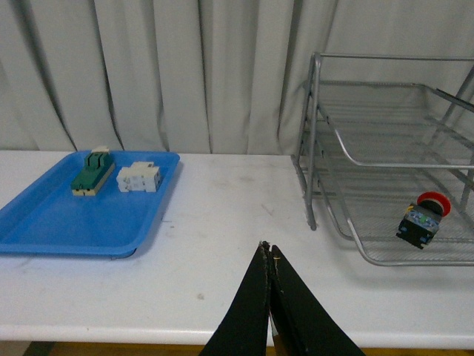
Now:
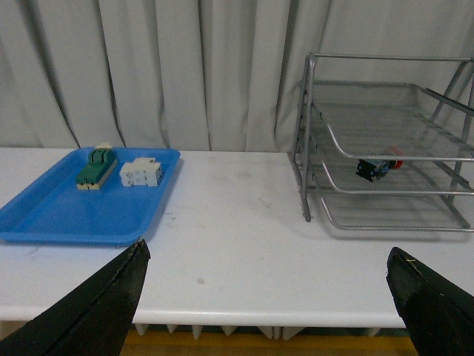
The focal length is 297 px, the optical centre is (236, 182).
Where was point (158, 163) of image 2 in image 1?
[157, 167]
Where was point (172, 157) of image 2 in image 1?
[171, 161]
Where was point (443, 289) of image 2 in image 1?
on the gripper
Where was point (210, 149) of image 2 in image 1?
[211, 152]
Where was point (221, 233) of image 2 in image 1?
[222, 243]
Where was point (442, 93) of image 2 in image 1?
[454, 94]
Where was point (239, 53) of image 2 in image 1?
[241, 52]
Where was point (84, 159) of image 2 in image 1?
[80, 164]
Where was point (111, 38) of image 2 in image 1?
[107, 38]
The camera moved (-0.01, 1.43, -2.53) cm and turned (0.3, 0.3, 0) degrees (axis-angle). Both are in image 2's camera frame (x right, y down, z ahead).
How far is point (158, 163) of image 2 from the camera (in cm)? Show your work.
In image 1: (157, 167)
Lens distortion: small
With the camera's turn undone = (157, 167) rotated by (-0.3, -0.3, 0) degrees = (155, 169)
Parallax in y = 169 - 163 = 6 px, too small to triangulate
Depth by eye ≈ 63.9 cm
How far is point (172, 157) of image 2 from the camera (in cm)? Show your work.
In image 1: (171, 161)
Lens distortion: small
With the camera's turn undone = (171, 161) rotated by (-0.3, -0.3, 0) degrees = (169, 163)
Parallax in y = 163 - 157 = 6 px, too small to triangulate
Depth by eye ≈ 69.6 cm
